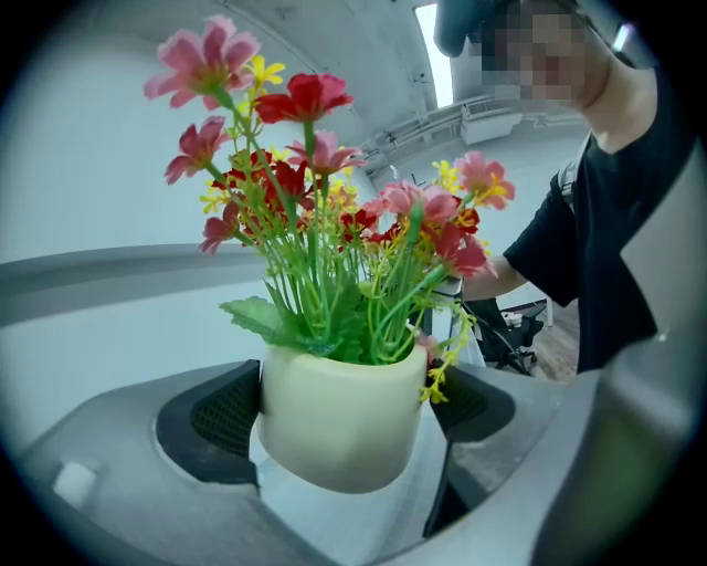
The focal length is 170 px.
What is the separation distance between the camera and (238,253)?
784 mm

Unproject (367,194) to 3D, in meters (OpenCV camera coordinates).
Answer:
(0.282, -1.394, 2.546)

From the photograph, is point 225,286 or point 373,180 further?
point 373,180

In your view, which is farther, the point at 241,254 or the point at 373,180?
the point at 373,180

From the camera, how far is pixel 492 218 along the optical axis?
209.4cm

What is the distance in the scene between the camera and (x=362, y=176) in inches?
102.72

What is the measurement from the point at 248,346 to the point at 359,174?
110.52 inches

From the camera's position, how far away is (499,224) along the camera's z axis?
6.707 ft

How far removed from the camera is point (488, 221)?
6.982 ft

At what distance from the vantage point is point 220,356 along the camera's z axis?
2.000ft

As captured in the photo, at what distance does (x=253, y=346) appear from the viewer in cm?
75.9

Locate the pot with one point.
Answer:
[338,426]

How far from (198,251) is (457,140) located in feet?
12.215

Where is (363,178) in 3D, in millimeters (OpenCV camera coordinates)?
(242, -1745, 2629)

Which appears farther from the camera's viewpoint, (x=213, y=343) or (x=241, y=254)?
(x=241, y=254)

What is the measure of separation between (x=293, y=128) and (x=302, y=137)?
4.84 inches

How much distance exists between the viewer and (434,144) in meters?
2.274

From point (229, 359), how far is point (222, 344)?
0.080m
